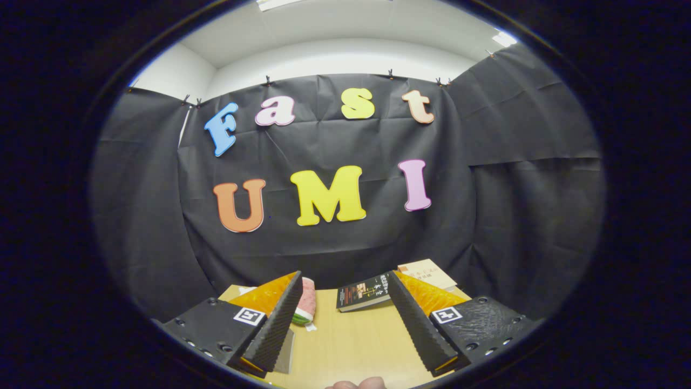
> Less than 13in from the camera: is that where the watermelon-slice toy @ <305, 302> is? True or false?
False.
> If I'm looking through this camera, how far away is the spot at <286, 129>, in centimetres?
About 82.6cm.
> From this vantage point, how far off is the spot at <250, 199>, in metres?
About 0.822m.
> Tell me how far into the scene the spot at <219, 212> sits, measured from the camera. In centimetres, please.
About 79.2cm.
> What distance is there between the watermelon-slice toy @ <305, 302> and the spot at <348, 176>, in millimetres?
About 688mm.
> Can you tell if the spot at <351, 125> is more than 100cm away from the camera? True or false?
False.
